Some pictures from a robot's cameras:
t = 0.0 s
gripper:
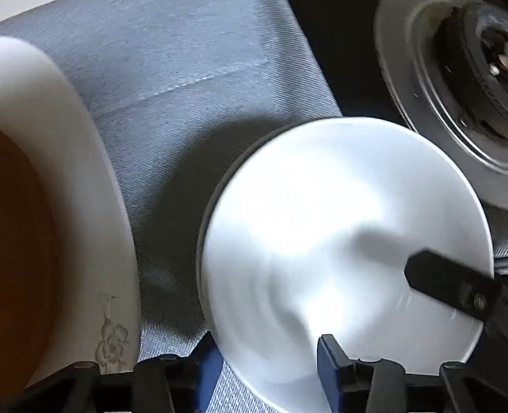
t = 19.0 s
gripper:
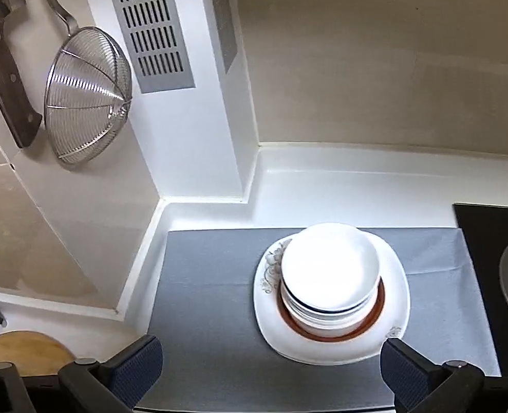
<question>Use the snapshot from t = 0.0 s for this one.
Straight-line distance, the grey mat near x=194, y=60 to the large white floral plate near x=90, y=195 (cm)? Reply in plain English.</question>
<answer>That's roughly 9.6 cm.</answer>
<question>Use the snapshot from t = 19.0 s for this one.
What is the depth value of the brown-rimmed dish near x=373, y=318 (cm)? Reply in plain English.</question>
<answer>Estimated at 49.2 cm.</answer>
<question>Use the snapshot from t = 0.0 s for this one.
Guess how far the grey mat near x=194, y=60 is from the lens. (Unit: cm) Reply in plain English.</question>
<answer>20.1 cm from the camera.</answer>
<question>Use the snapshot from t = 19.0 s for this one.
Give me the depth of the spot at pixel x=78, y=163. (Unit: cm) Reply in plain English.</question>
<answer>It's 40.6 cm away.</answer>
